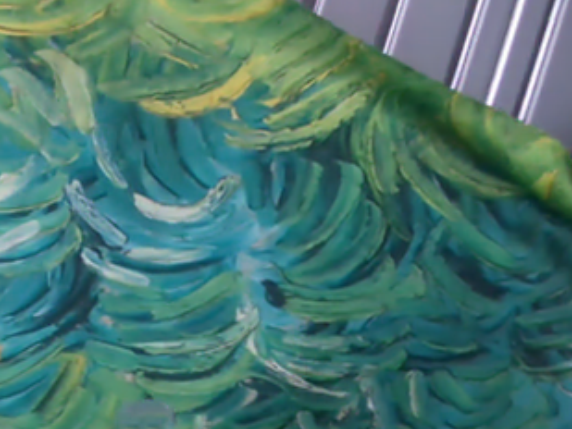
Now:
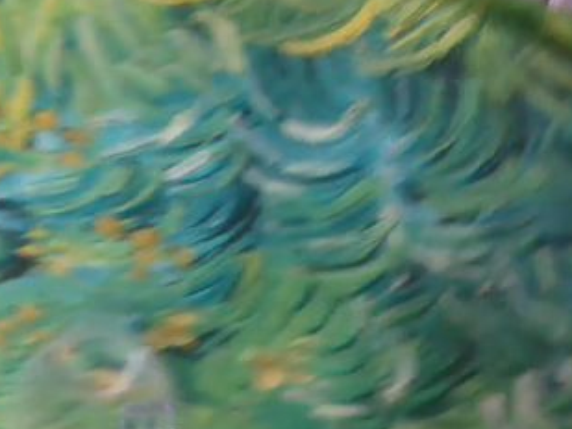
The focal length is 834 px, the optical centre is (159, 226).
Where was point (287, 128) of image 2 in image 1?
[138, 203]
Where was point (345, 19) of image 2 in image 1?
[220, 79]
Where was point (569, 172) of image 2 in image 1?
[452, 285]
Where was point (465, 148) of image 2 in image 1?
[342, 248]
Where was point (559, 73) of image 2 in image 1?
[452, 171]
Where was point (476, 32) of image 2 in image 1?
[367, 111]
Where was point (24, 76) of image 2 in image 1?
out of view
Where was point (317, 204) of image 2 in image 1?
[164, 298]
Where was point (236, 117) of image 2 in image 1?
[76, 184]
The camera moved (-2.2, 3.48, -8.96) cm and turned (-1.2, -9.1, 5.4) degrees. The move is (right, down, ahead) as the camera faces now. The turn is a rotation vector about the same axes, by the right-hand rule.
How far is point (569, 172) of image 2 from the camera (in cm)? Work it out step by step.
Same point in image 1: (452, 285)
Lens distortion: small
Corrected for the turn = (452, 285) rotated by (1.2, 9.1, -5.4) degrees = (614, 235)
Shift in y = 235 − 172 = 63 px
Pixels from centre = 235 − 226 = 9 px
Depth = (focal length × move down − pixels from centre × move ahead) / shift = (834 × 3.48 − 9 × (-8.96)) / 63 = (2902.32 − (-80.64)) / 63 = 2982.96 / 63 = 47.3 cm
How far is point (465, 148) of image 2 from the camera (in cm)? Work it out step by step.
Same point in image 1: (342, 248)
Lens distortion: small
Corrected for the turn = (342, 248) rotated by (1.2, 9.1, -5.4) degrees = (487, 207)
Shift in y = 207 − 148 = 59 px
Pixels from centre = 207 − 226 = -19 px
Depth = (focal length × move down − pixels from centre × move ahead) / shift = (834 × 3.48 − (-19) × (-8.96)) / 59 = (2902.32 − 170.24) / 59 = 2732.08 / 59 = 46.3 cm
